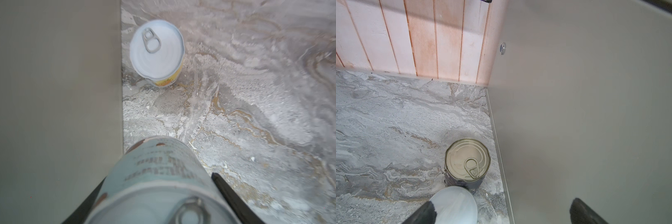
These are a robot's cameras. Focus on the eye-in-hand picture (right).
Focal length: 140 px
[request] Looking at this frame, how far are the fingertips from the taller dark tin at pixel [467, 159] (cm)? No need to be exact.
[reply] around 15 cm
